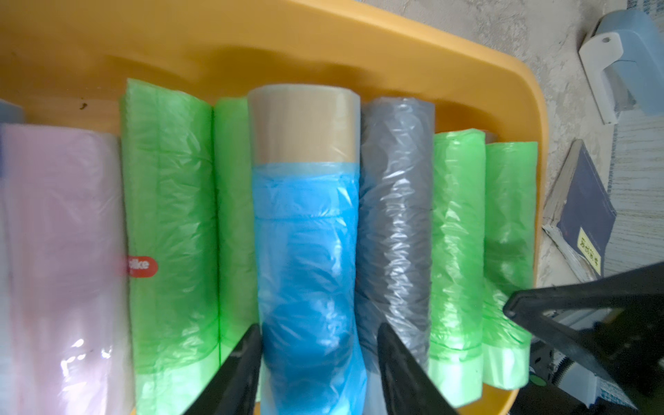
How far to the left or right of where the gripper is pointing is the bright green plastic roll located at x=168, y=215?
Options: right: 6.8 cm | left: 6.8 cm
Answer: left: 6.8 cm
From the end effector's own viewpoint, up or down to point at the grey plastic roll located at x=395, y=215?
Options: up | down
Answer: up
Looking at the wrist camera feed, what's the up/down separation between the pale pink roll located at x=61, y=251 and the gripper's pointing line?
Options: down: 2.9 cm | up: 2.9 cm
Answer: up: 2.9 cm
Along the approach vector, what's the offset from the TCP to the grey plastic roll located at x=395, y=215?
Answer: 2.7 cm
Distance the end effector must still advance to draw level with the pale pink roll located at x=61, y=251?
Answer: 1.3 cm
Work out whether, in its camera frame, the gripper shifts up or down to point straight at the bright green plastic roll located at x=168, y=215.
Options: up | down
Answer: up
